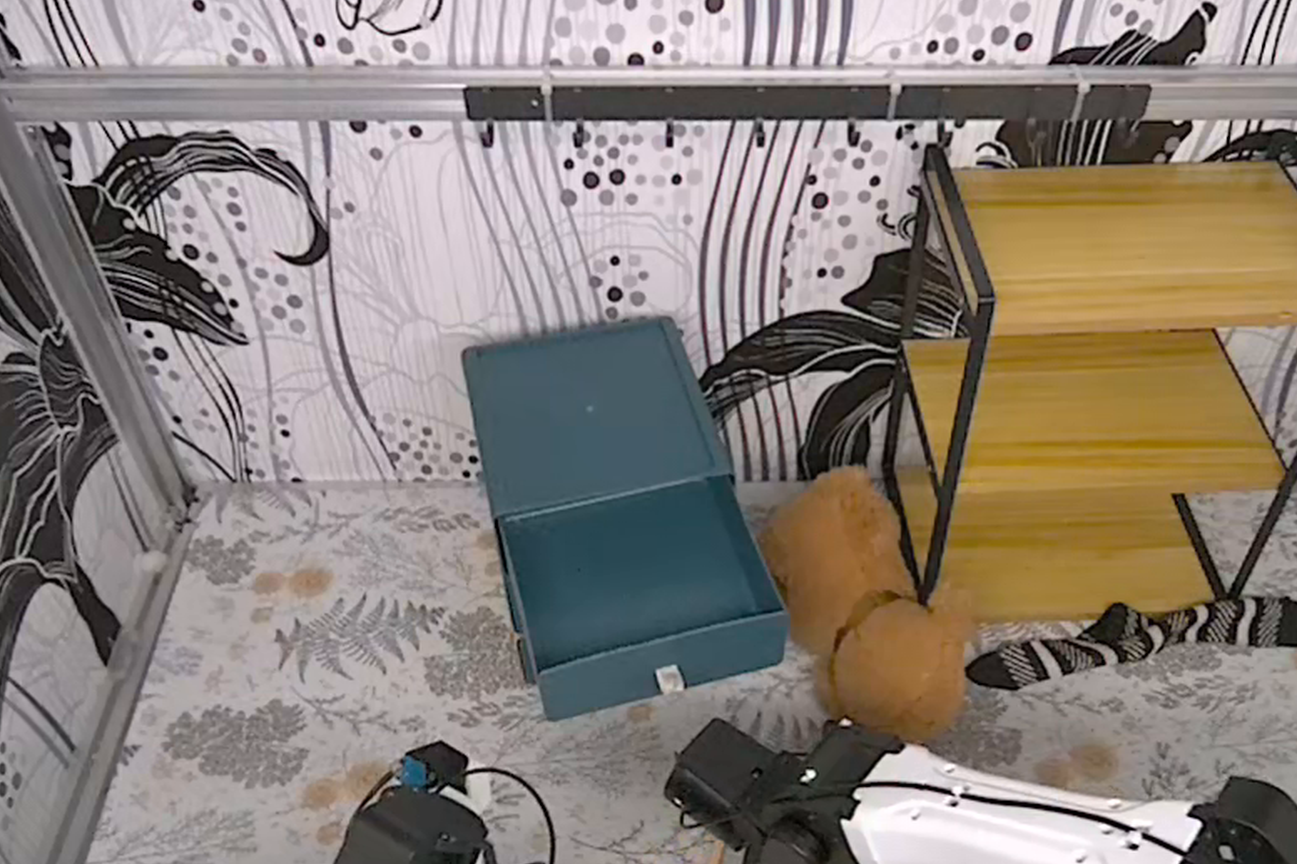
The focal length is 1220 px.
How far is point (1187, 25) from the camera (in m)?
0.922
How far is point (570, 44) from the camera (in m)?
0.932
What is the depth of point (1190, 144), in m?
1.002
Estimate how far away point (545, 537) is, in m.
0.985
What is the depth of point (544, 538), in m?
0.982
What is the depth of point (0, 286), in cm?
97.8
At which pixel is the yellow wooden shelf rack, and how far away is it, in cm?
(1264, 258), 94.3 cm
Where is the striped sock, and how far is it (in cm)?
(1122, 632), 110.1 cm
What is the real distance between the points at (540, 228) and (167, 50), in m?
0.311
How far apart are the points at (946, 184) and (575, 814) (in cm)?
57.8
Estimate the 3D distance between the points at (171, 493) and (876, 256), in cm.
74.1
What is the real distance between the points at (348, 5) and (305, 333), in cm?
31.7
